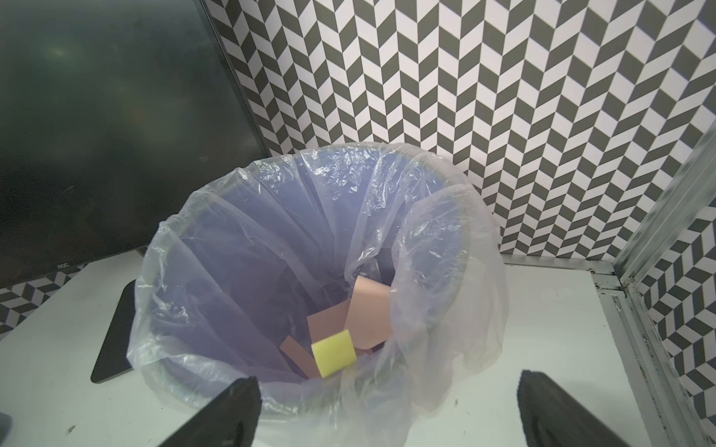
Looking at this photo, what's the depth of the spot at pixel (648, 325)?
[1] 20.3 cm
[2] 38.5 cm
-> 2
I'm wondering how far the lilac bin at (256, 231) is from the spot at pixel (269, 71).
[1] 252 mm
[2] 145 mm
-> 1
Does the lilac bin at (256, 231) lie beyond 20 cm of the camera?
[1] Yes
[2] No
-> 1
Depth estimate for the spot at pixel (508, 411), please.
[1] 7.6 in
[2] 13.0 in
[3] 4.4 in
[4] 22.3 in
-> 2
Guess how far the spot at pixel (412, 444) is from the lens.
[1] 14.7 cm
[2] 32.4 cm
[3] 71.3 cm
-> 2
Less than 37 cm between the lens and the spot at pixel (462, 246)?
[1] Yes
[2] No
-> 1
